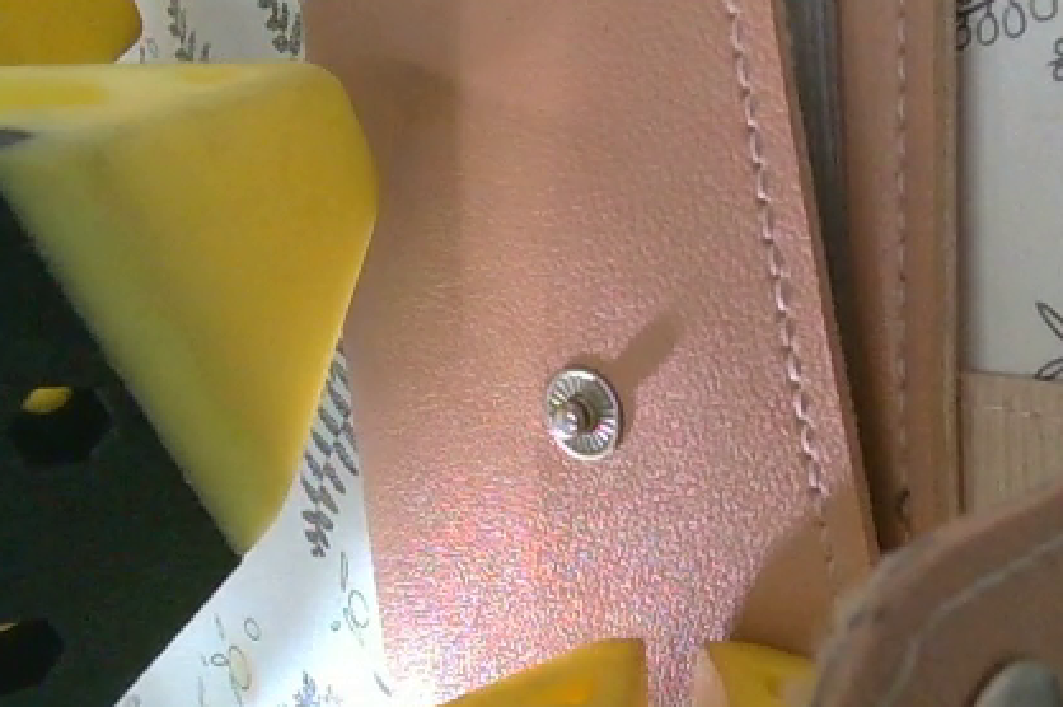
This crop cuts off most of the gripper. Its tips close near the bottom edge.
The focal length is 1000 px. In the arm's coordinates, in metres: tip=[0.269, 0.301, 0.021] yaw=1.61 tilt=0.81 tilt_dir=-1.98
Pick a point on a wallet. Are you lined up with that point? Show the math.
Wallet: pixel (672, 415)
Where the gripper would land if lowered vertically: (689, 685)
Offset right in the picture: about 0.003 m
Offset up in the picture: about 0.027 m
Picture right, in the arm's axes = (cos(yaw), sin(yaw)) = (cos(1.61), sin(1.61)) = (-0.039, 0.999)
Picture up, in the arm's axes = (-sin(yaw), cos(yaw)) = (-0.999, -0.039)
Move = offset right * picture right + offset up * picture up = 0.003 * (-0.039, 0.999) + 0.027 * (-0.999, -0.039) = (-0.027, 0.002) m
Target = tip + move = (0.269, 0.301) + (-0.027, 0.002) = (0.242, 0.303) m
Distance to move = sqrt((-0.027)^2 + 0.002^2) = 0.027 m
Lined up (within 0.02 m)? 0.027 >= 0.02, so no
